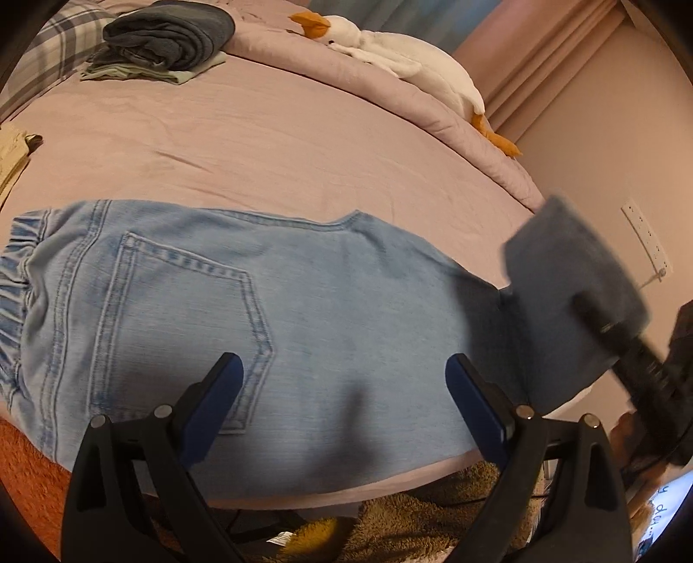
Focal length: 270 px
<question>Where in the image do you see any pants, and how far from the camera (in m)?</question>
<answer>(243,312), 0.149 m</answer>
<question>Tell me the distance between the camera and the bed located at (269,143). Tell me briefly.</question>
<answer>Maybe 0.263 m.</answer>
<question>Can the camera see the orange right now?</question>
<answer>no</answer>
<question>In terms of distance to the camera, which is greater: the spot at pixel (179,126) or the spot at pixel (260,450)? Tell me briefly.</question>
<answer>Looks like the spot at pixel (179,126).</answer>
